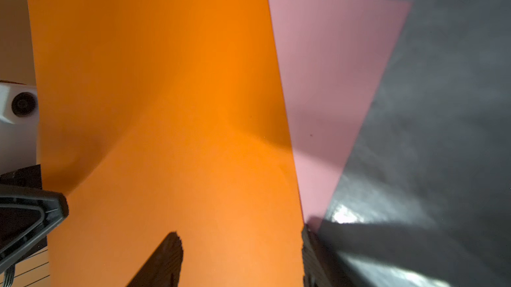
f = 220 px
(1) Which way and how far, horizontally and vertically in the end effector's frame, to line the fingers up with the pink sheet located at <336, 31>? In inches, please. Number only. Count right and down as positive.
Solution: (1.2, -3.1)
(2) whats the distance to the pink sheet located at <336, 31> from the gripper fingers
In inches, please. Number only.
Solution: 3.4
